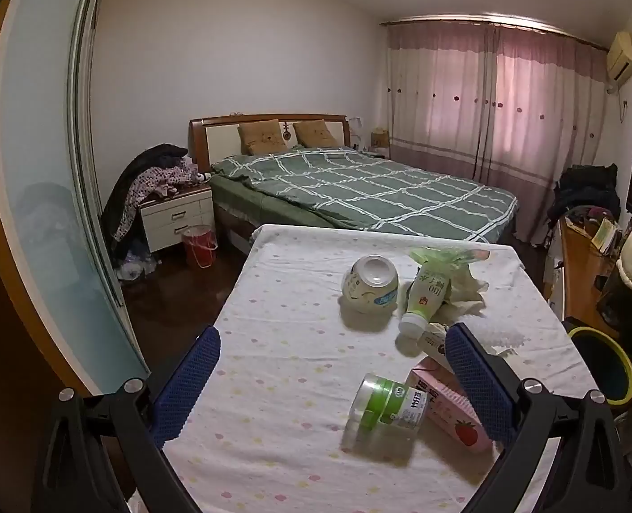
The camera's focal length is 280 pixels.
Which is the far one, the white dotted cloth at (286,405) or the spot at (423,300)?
spot at (423,300)
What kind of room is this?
It looks like a bedroom, with a bed against the wall and curtains over the window.
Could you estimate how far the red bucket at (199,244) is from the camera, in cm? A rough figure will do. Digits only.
182
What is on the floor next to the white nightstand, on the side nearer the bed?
A red bucket-like bin is on the floor next to the nightstand.
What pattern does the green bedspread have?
White crisscrossing lines
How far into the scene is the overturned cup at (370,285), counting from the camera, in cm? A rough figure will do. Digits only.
38
